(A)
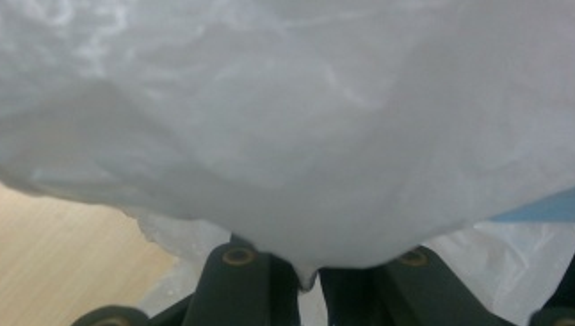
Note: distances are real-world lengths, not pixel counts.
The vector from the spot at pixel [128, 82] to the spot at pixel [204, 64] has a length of 0.014 m.
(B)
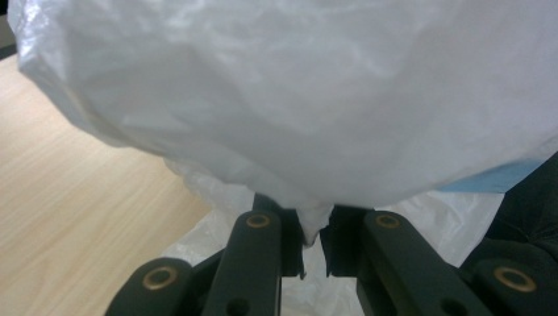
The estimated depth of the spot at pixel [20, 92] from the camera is 0.354 m.
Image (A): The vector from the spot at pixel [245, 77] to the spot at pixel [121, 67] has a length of 0.022 m.
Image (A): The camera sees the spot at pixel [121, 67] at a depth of 0.065 m.
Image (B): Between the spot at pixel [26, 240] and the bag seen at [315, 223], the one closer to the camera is the bag seen at [315, 223].
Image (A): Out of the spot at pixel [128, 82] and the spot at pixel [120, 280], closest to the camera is the spot at pixel [128, 82].
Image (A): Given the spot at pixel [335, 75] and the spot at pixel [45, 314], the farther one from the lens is the spot at pixel [45, 314].
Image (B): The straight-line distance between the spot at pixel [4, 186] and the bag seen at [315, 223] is 0.312 m.
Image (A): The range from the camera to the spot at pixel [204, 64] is 0.064 m.
